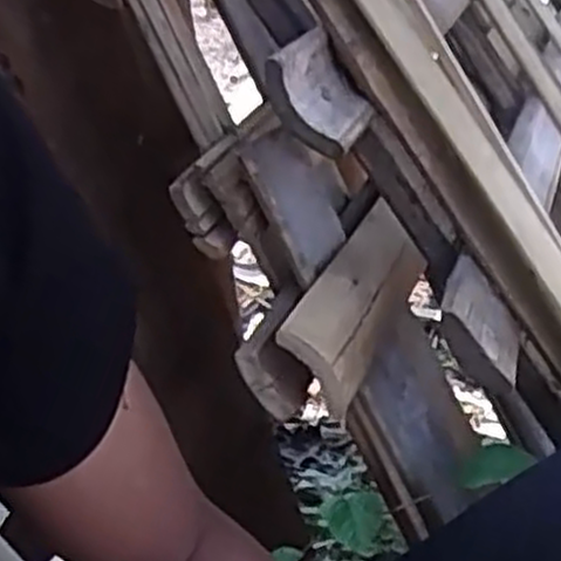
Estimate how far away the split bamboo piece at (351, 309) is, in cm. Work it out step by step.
Opposite edges: (382, 199), (337, 419)
True span ~ 11.5 cm
Span in the image = sqrt((382 - 337)**2 + (419 - 199)**2) = 225 px
Focal length ~ 920 px
Distance from the camera = focal length * true span / span in the image = 920 * 11.5 / 225 = 47.0 cm
